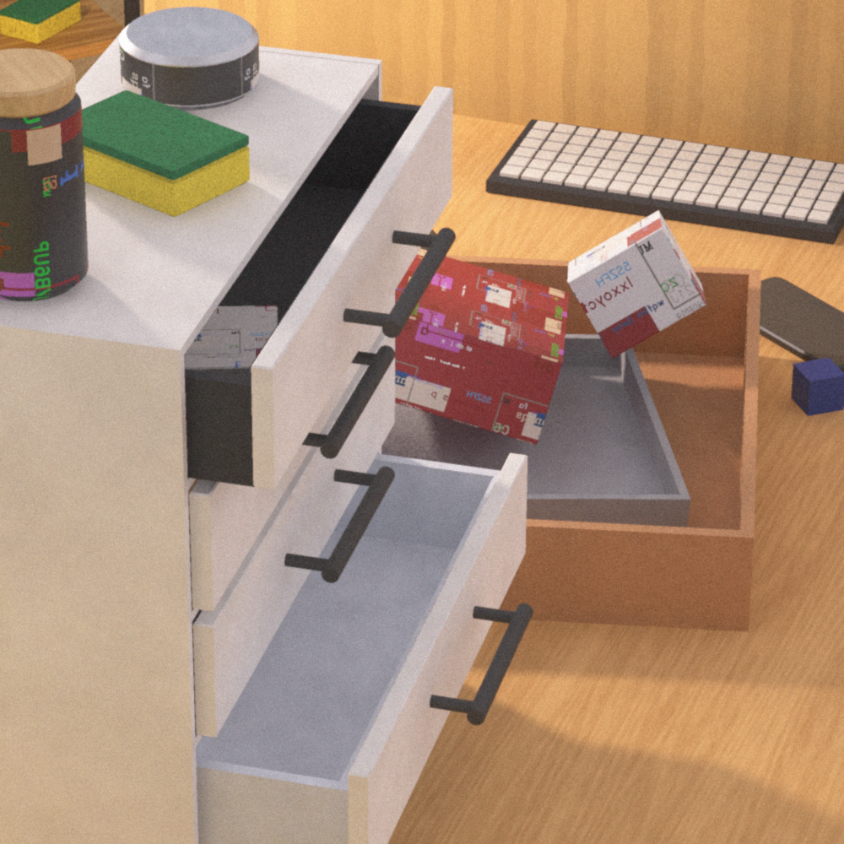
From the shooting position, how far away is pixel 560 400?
2.760m

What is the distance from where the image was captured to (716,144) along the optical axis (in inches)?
126.53

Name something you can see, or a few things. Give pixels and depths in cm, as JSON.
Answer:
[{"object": "block", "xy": [818, 386], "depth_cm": 276.8}, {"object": "phone", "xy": [801, 321], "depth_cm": 289.3}]

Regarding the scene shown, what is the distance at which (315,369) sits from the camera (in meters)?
2.044

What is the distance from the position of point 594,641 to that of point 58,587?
55.5cm

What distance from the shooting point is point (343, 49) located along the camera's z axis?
330.4 centimetres

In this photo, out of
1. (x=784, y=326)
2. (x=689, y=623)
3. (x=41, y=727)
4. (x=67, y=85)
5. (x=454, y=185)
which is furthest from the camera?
(x=454, y=185)

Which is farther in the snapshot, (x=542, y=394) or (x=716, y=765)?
(x=542, y=394)

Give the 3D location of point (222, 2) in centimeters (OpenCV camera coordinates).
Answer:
(-18.0, -38.0, 332.6)

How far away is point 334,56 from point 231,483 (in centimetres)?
39.5

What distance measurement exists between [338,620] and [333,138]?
0.308 metres

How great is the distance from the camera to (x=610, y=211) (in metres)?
3.082

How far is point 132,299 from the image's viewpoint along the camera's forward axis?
200.9 cm

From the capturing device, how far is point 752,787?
92.64 inches

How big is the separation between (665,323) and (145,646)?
72.5cm

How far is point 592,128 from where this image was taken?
318.6cm

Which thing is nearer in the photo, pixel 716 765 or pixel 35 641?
pixel 35 641

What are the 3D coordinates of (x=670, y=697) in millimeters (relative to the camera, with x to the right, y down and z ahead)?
(165, 183, 2443)
